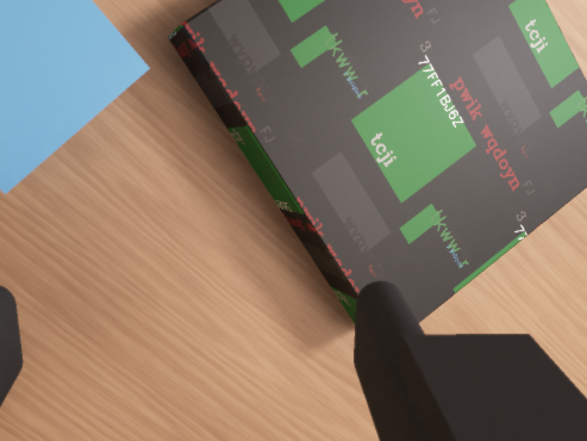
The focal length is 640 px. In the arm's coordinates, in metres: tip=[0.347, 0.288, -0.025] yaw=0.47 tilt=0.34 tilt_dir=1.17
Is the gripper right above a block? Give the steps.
Block: pixel (19, 68)
Spot straight below the gripper: (144, 267)
Offset right in the image ~ -0.032 m
Offset up in the image ~ 0.056 m
Image right, in the arm's axes = (cos(yaw), sin(yaw)) = (cos(0.47), sin(0.47)) = (0.892, 0.453)
Image up, in the arm's axes = (-sin(yaw), cos(yaw)) = (-0.453, 0.892)
Move = offset right * image right + offset up * image up = -0.032 * (0.892, 0.453) + 0.056 * (-0.453, 0.892) = (-0.054, 0.035) m
Target = tip + move = (0.347, 0.288) + (-0.054, 0.035) = (0.293, 0.323) m
Distance to move = sqrt((-0.054)**2 + 0.035**2) = 0.064 m
Lined up (within 0.02 m)? 0.064 >= 0.02, so no
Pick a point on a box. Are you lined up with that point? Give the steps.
Box: pixel (401, 97)
Spot straight below the gripper: (144, 267)
Offset right in the image ~ 0.077 m
Offset up in the image ~ 0.052 m
Image right, in the arm's axes = (cos(yaw), sin(yaw)) = (cos(0.47), sin(0.47)) = (0.892, 0.453)
Image up, in the arm's axes = (-sin(yaw), cos(yaw)) = (-0.453, 0.892)
Move = offset right * image right + offset up * image up = 0.077 * (0.892, 0.453) + 0.052 * (-0.453, 0.892) = (0.045, 0.081) m
Target = tip + move = (0.347, 0.288) + (0.045, 0.081) = (0.392, 0.369) m
Distance to move = sqrt(0.045**2 + 0.081**2) = 0.093 m
Lined up (within 0.02 m)? 0.093 >= 0.02, so no
